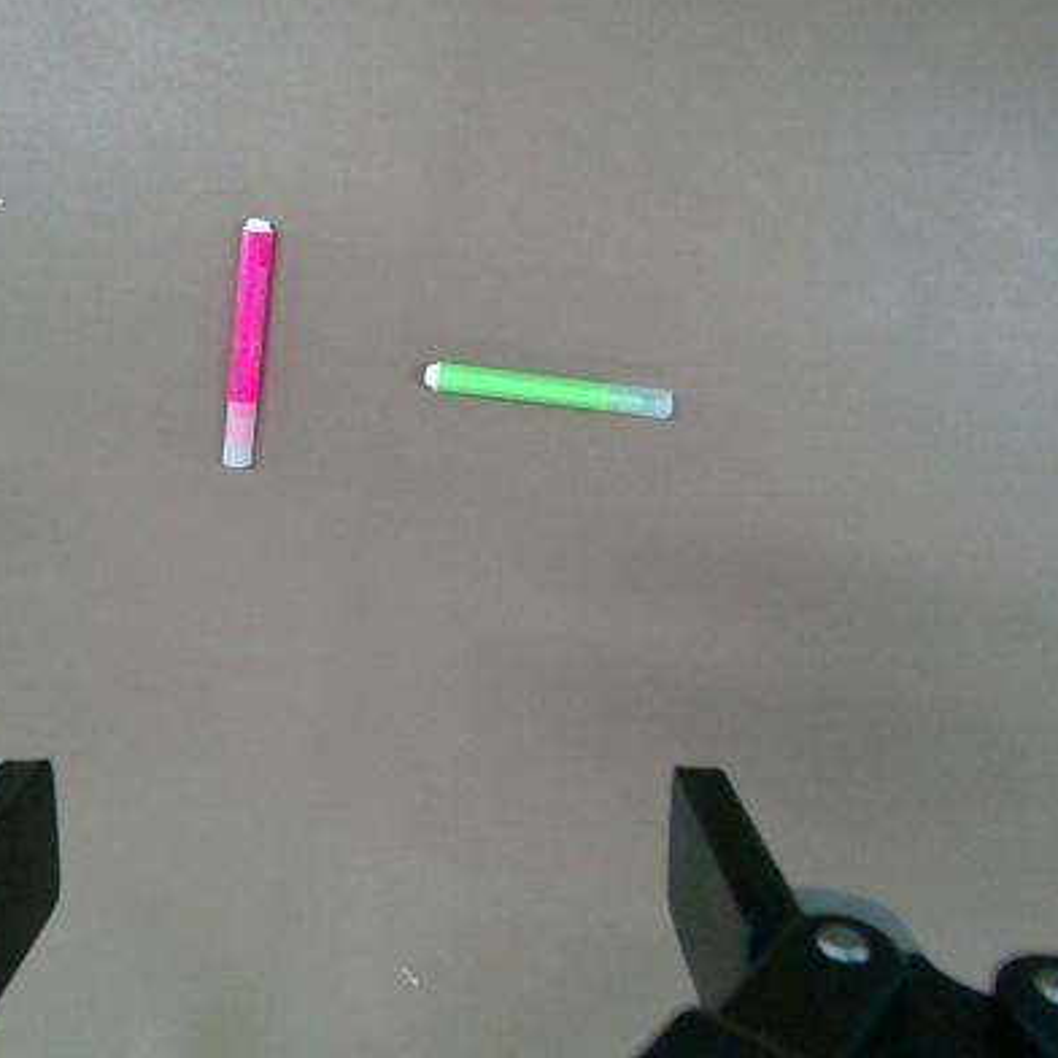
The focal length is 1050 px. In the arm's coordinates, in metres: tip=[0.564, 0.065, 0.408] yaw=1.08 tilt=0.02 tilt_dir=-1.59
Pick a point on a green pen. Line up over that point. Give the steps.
Green pen: at (470, 381)
Where the gripper would land: (432, 428)
Offset right in the image ≈ 0.021 m
Offset up in the image ≈ 0.026 m
Image right, in the arm's axes = (cos(yaw), sin(yaw)) = (cos(1.08), sin(1.08)) = (0.471, 0.882)
Image up, in the arm's axes = (-sin(yaw), cos(yaw)) = (-0.882, 0.471)
Move = offset right × image right + offset up × image up = 0.021 × (0.471, 0.882) + 0.026 × (-0.882, 0.471) = (-0.013, 0.031) m
New position = tip + move = (0.564, 0.065) + (-0.013, 0.031) = (0.551, 0.096) m
Distance to move = √((-0.013)² + 0.031²) = 0.034 m
Lined up before the move (within 0.02 m)? 0.034 ≥ 0.02, so no
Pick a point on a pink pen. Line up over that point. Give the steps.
Pink pen: at (260, 236)
Where the gripper would land: (432, 428)
Offset right in the image ≈ -0.089 m
Offset up in the image ≈ 0.105 m
Image right, in the arm's axes = (cos(yaw), sin(yaw)) = (cos(1.08), sin(1.08)) = (0.471, 0.882)
Image up, in the arm's axes = (-sin(yaw), cos(yaw)) = (-0.882, 0.471)
Move = offset right × image right + offset up × image up = -0.089 × (0.471, 0.882) + 0.105 × (-0.882, 0.471) = (-0.135, -0.029) m
New position = tip + move = (0.564, 0.065) + (-0.135, -0.029) = (0.429, 0.036) m
Distance to move = √((-0.135)² + (-0.029)²) = 0.138 m
Lined up before the move (within 0.02 m)? 0.138 ≥ 0.02, so no
